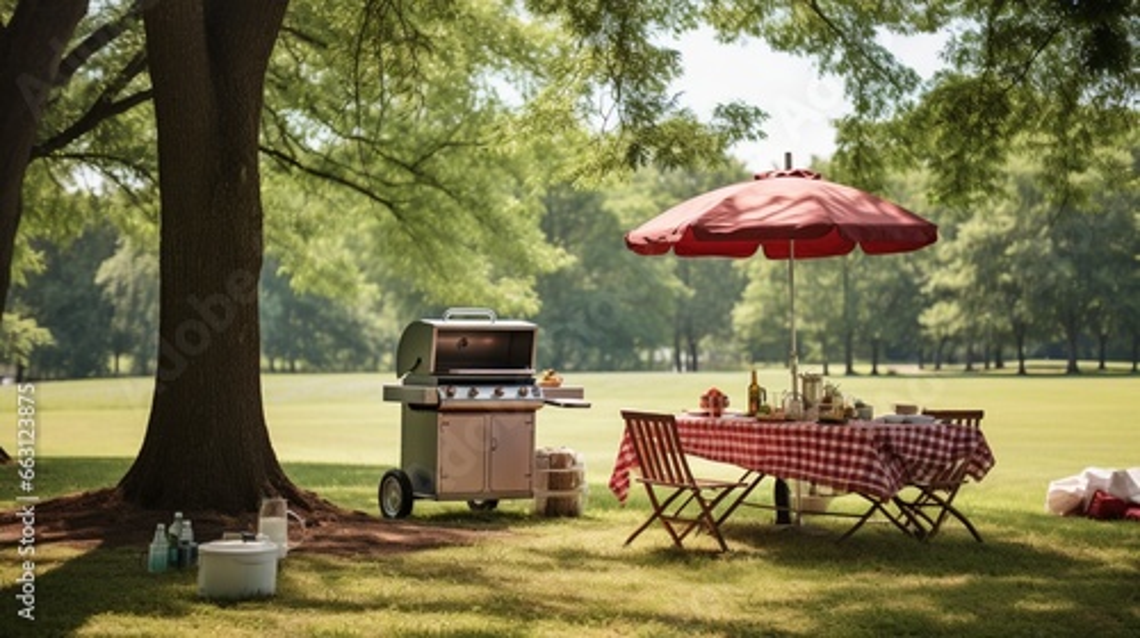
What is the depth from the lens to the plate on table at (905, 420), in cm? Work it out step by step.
Edge pixels: (879, 419), (937, 420)
True size across the view ~ 41.3 cm
Size in the image = sqrt((937 - 879)**2 + (420 - 419)**2) = 58 px
Focal length ~ 1430 px
Depth = focal length * true size / size in the image = 1430 * 41.3 / 58 = 1018.3 cm
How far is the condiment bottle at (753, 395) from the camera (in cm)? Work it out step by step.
Edge pixels: (754, 368), (754, 416)
True size across the view ~ 37.4 cm
Size in the image = 416 - 368 = 48 px
Depth = focal length * true size / size in the image = 1430 * 37.4 / 48 = 1114.2 cm
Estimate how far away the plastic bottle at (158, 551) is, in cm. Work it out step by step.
Edge pixels: (160, 523), (156, 573)
True size across the view ~ 30.8 cm
Size in the image = sqrt((160 - 156)**2 + (573 - 523)**2) = 50 px
Depth = focal length * true size / size in the image = 1430 * 30.8 / 50 = 880.9 cm
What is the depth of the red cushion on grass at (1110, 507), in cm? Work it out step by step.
Edge pixels: (1089, 501), (1126, 517)
True size across the view ~ 35.1 cm
Size in the image = sqrt((1126 - 1089)**2 + (517 - 501)**2) = 40 px
Depth = focal length * true size / size in the image = 1430 * 35.1 / 40 = 1254.8 cm
